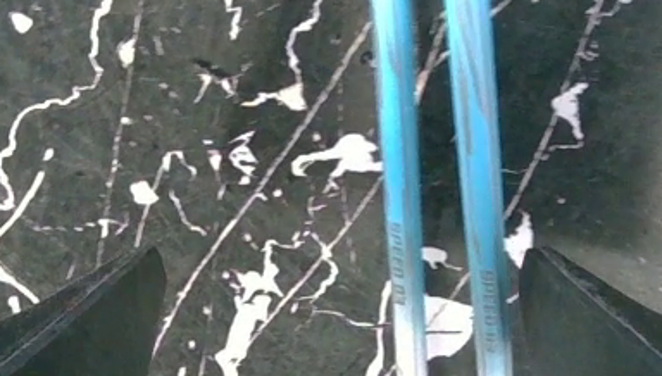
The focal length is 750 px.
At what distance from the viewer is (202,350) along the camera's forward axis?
20.4cm

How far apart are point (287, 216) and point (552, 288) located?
7.0 cm

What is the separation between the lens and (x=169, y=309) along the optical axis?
0.200 metres

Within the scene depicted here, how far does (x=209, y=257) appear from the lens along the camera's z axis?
189mm

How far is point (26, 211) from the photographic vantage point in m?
0.198

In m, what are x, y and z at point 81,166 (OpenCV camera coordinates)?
(-0.062, -0.005, 0.186)

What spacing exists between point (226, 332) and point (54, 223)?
0.176 ft

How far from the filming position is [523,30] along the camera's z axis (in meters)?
0.142

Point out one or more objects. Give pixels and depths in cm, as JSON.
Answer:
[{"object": "twin blue shafts", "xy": [397, 90], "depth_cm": 14.2}]

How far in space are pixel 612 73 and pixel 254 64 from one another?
0.241 feet

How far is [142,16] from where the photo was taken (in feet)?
0.534

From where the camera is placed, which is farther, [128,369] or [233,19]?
[233,19]

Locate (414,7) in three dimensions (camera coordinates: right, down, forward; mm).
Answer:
(17, -35, 146)

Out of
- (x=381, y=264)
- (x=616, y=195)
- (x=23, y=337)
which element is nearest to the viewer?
(x=23, y=337)

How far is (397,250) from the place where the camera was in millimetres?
153

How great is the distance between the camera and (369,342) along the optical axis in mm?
187

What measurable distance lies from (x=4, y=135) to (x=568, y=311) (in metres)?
0.143

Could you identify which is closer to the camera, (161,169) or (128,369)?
(128,369)
